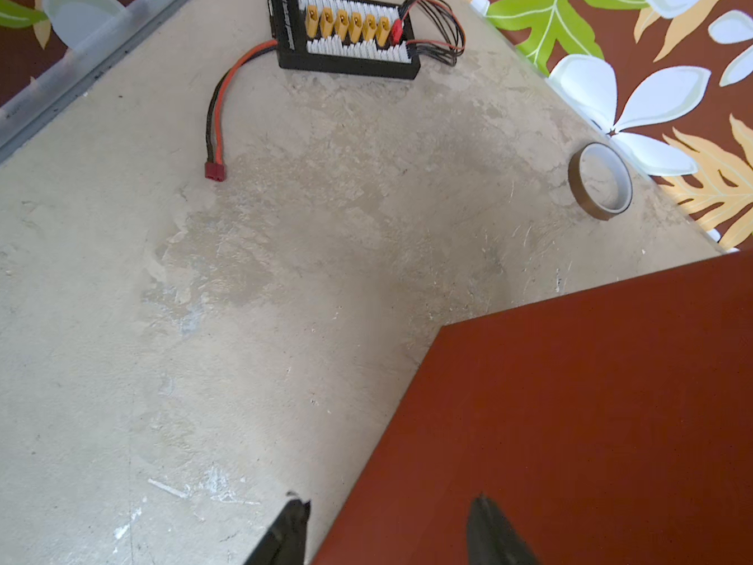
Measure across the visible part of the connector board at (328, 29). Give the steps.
Physical size ≈ 13.7 cm
Edge pixels: (271, 24), (413, 38)
Apparent size = √((413 - 271)² + (38 - 24)²) = 143 px
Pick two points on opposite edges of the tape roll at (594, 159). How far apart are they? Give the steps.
Physical size ≈ 8.8 cm
Edge pixels: (581, 148), (618, 214)
Apparent size = √((618 - 581)² + (214 - 148)²) = 76 px
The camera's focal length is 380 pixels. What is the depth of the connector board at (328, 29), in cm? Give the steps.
Distance = focal length · physical size / apparent size = 380 · 13.7 / 143 = 36.4 cm
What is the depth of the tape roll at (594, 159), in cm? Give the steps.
Distance = focal length · physical size / apparent size = 380 · 8.8 / 76 = 44.0 cm
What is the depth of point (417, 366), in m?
0.334
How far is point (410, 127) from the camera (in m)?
0.379
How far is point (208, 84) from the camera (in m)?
0.314
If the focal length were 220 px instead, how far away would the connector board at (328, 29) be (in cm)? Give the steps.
Distance = focal length · physical size / apparent size = 220 · 13.7 / 143 = 21.1 cm
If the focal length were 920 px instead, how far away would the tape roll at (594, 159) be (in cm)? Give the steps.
Distance = focal length · physical size / apparent size = 920 · 8.8 / 76 = 106.5 cm
